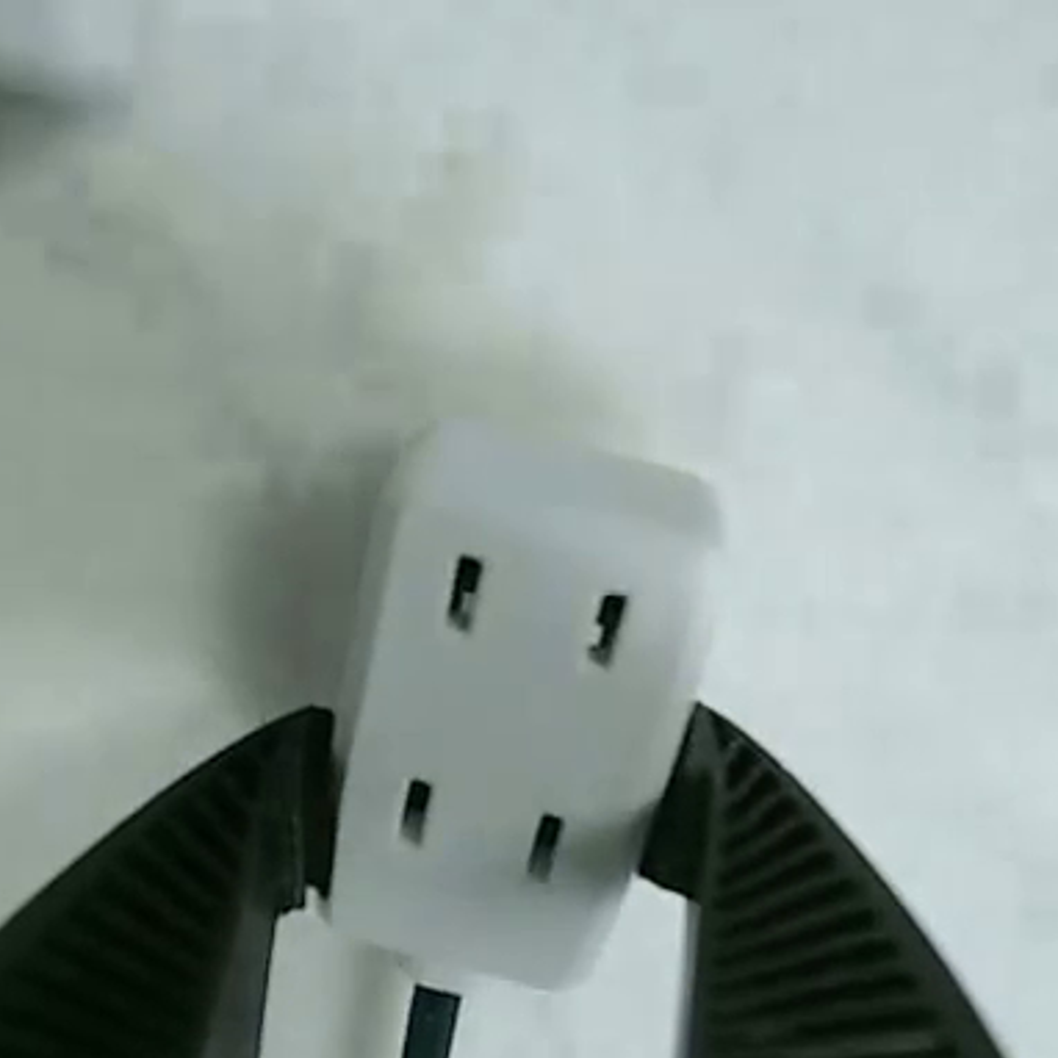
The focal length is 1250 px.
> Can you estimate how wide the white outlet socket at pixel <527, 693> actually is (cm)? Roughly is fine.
3 cm
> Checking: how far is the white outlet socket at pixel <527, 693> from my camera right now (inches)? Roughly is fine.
5 in
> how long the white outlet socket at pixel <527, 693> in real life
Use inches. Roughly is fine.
2 in
